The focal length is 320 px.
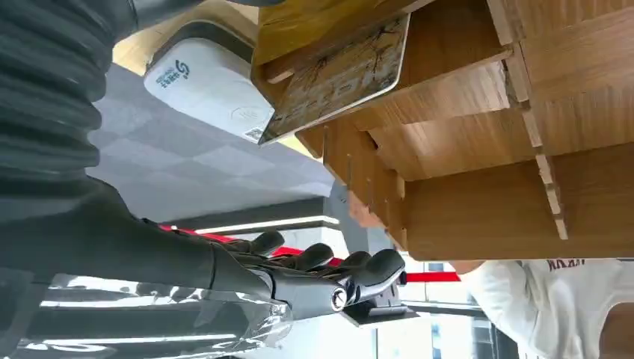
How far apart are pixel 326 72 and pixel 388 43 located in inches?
1.15

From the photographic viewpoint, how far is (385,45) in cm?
12.0

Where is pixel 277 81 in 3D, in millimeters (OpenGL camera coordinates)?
(-21, 52, -167)

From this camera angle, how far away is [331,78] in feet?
0.429

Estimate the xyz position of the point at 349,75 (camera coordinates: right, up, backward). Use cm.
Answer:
(1.2, 4.0, -12.2)

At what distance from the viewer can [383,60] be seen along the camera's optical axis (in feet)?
0.373

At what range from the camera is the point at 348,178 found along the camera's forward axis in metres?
0.216

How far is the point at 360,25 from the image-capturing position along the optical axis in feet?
0.451

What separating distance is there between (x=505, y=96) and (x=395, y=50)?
90 millimetres

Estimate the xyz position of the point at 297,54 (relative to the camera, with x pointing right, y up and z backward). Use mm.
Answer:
(-10, 62, -157)

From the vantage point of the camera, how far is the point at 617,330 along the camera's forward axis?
2.051 ft

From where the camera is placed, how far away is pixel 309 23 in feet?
0.504

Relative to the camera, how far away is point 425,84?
0.151 m

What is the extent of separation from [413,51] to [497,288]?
71.9 cm

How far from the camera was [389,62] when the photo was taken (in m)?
0.110

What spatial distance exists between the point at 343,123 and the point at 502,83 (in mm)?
97
